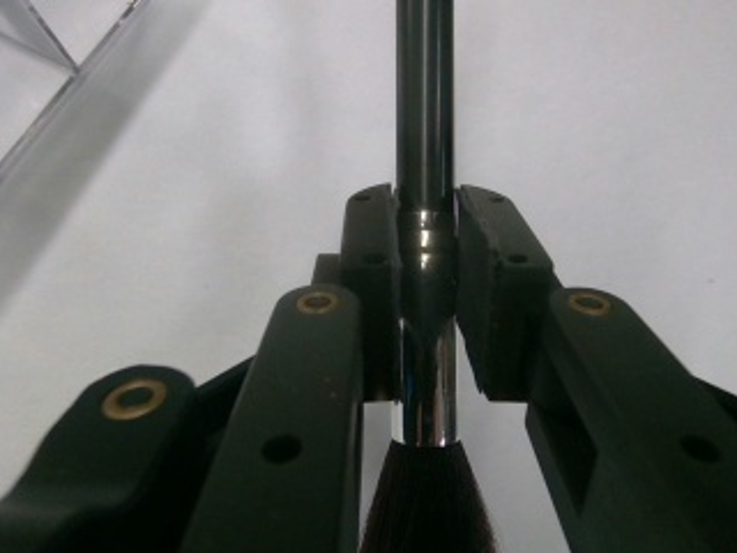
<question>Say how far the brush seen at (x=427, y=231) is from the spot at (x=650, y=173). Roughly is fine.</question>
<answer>approximately 12 cm</answer>
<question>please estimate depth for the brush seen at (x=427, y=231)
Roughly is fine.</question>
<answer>approximately 10 cm</answer>
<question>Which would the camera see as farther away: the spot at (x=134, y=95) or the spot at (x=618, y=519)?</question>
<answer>the spot at (x=134, y=95)</answer>
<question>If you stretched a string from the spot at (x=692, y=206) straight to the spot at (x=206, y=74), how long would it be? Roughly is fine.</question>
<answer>approximately 18 cm</answer>
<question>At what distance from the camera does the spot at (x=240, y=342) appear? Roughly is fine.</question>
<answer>approximately 15 cm</answer>
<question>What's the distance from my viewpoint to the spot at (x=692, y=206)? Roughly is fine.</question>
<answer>approximately 17 cm</answer>
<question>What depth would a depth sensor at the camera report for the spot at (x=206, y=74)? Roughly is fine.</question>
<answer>approximately 17 cm</answer>
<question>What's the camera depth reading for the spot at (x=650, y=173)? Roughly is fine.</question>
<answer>approximately 17 cm</answer>
